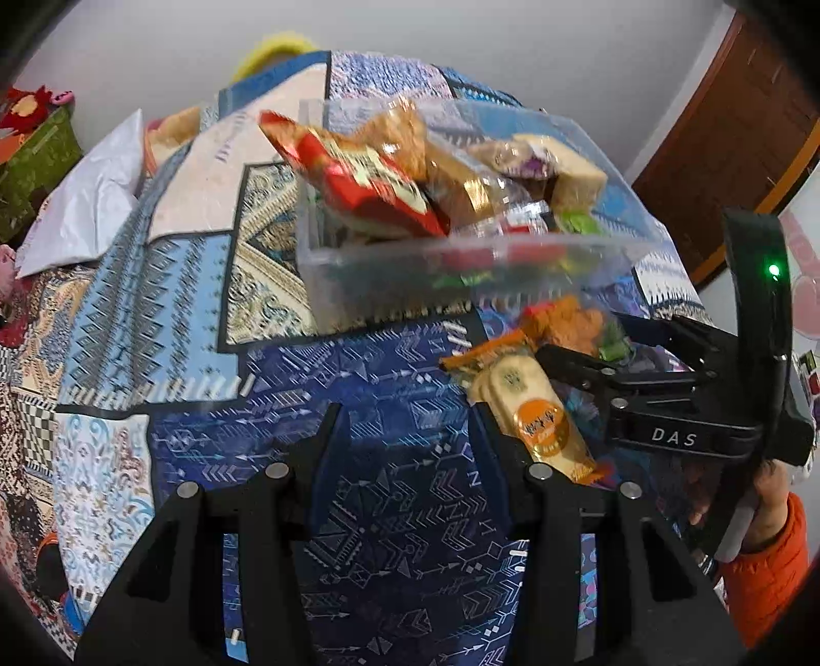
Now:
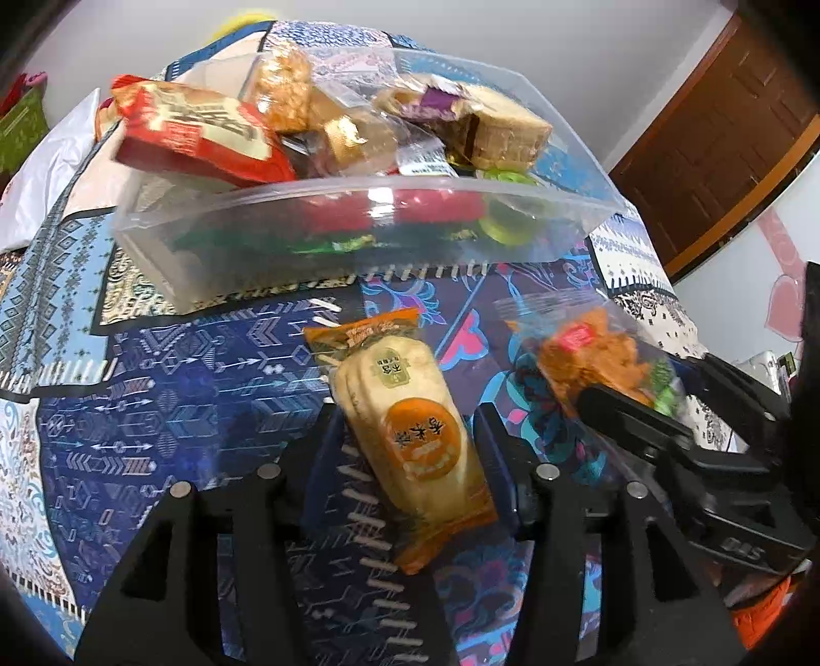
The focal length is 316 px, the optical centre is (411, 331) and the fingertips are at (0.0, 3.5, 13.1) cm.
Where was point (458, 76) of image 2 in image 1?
[528, 127]
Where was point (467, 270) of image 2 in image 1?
[548, 295]
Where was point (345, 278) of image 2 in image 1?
[463, 304]
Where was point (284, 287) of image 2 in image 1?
[416, 312]
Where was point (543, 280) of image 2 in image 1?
[601, 301]
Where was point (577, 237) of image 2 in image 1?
[626, 266]
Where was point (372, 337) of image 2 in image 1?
[496, 359]
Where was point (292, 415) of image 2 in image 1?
[444, 413]
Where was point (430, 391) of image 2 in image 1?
[543, 394]
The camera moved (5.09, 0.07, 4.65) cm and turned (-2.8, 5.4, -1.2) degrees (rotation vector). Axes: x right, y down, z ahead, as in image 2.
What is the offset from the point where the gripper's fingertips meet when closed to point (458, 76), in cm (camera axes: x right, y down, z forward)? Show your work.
Match in image 1: (528, 127)
Lens distortion: too large to triangulate
Estimated depth ≈ 19.6 cm
Right of the camera ≈ 3.9 cm
Down from the camera ≈ -21.1 cm
From the fingertips = (right, down, depth) − fingertips = (3.9, -21.1, 19.6) − (0.0, 3.5, 13.1) = (3.9, -24.6, 6.5) cm
Between the fingers? no
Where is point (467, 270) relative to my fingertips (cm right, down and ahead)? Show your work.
Match in image 1: (548, 295)
Lens distortion: too large to triangulate
Estimated depth ≈ 18.5 cm
Right of the camera = (x − centre x) × depth / focal length = (467 − 411) × 18.5 / 316 = 3.3 cm
Down from the camera = (y − centre y) × depth / focal length = (270 − 331) × 18.5 / 316 = -3.6 cm
From the fingertips = (right, down, depth) − fingertips = (3.3, -3.6, 18.5) − (0.0, 3.5, 13.1) = (3.3, -7.1, 5.4) cm
Between the fingers? no
